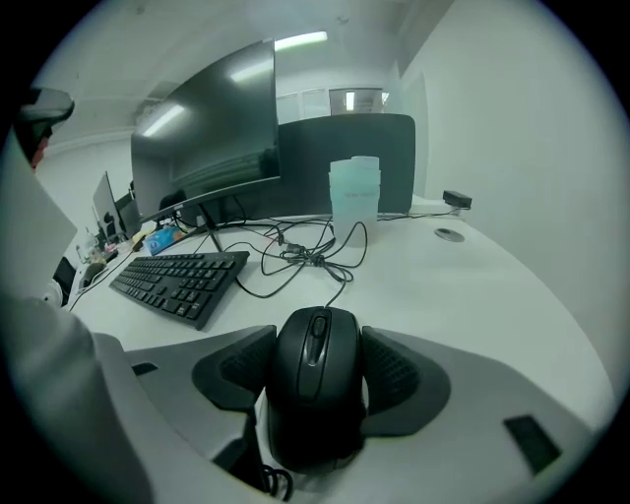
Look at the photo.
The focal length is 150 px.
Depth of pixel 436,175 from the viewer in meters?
about 1.30 meters
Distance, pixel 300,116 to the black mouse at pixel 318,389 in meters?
about 3.52 meters
